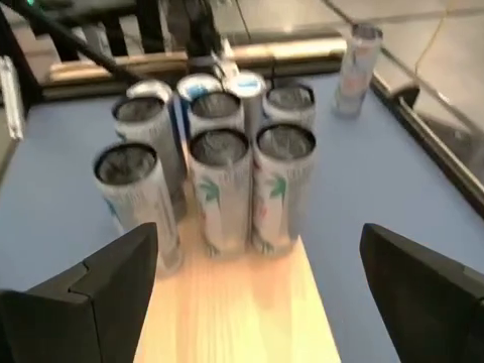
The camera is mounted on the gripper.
(1) At which pixel can you see any cans, and how far away, in centimetres?
Solution: (x=208, y=160), 28.1 cm
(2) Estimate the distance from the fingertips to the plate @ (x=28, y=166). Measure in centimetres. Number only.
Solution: no plate in view
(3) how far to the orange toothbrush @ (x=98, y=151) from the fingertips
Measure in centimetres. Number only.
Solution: not in the image
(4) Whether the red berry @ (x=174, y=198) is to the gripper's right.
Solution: not in view
